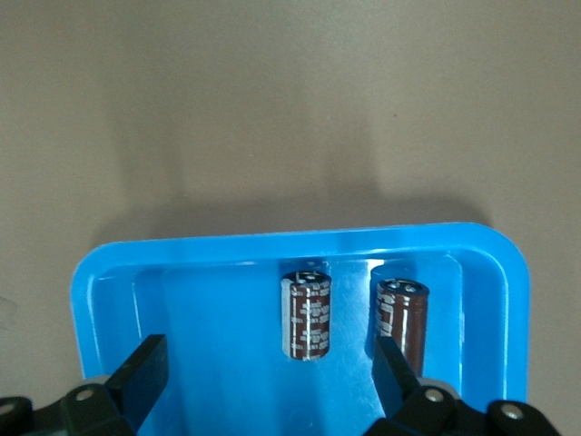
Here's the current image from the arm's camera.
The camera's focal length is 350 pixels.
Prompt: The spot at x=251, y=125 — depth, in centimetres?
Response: 21.6 cm

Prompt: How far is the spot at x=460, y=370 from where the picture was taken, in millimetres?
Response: 227 mm

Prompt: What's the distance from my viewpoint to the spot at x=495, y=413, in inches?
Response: 3.8 in

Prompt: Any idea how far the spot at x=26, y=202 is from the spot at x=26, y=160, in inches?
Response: 1.1 in

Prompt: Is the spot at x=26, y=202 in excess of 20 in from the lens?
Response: no

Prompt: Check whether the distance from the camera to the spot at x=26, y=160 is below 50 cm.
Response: yes

